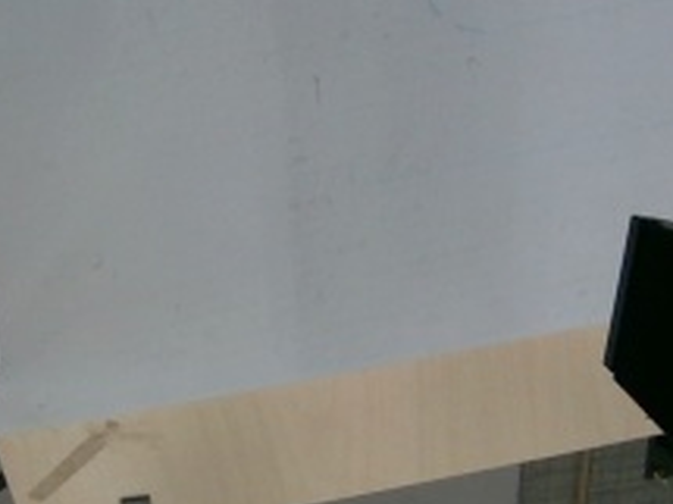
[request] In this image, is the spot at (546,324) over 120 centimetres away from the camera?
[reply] No
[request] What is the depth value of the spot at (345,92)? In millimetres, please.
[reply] Around 372 millimetres
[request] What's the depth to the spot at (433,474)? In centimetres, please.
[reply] Around 52.6 centimetres
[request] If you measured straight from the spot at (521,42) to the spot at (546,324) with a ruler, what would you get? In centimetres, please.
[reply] Around 18.4 centimetres
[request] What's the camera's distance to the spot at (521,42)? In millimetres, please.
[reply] Around 385 millimetres
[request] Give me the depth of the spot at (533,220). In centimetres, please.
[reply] Around 43.4 centimetres
